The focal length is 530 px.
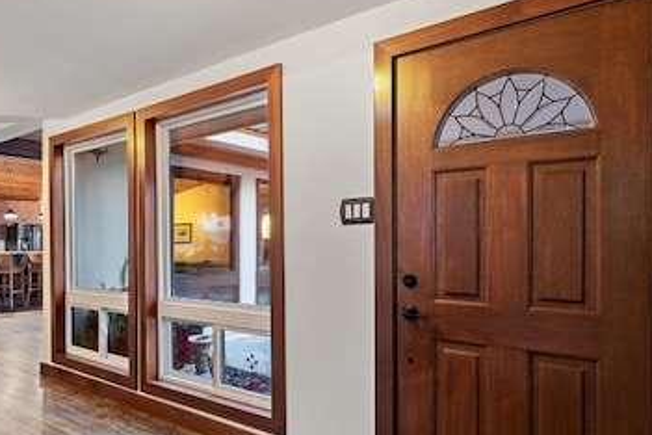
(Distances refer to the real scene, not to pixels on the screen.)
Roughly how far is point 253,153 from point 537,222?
1.73 meters

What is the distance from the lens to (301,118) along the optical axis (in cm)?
279

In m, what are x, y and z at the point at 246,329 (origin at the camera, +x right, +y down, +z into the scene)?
(-0.49, 0.68, 3.15)

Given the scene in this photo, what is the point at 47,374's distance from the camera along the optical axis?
14.0 ft

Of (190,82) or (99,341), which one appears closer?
(190,82)

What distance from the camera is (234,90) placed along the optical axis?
3076 mm

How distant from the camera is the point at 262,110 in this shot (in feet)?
10.5

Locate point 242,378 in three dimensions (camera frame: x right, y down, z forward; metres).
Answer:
(-0.54, 1.03, 3.31)

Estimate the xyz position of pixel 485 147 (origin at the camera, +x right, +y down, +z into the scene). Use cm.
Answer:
(60, -26, 224)

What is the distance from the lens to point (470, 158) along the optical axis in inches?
89.3

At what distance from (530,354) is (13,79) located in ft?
11.7

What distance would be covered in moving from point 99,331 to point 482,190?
10.8 feet

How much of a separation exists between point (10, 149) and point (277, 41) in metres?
6.92

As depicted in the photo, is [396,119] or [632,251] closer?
[632,251]

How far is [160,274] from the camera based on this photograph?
3.66 metres

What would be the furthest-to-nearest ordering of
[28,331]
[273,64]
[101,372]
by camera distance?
[28,331]
[101,372]
[273,64]

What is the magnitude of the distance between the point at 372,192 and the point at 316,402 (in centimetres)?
109

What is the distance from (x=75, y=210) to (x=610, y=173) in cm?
390

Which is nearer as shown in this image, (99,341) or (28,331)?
(99,341)

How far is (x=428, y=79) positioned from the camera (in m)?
2.39

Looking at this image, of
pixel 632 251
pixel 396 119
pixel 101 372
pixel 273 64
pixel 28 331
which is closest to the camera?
pixel 632 251

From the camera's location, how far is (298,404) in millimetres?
2742

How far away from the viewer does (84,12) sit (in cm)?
267
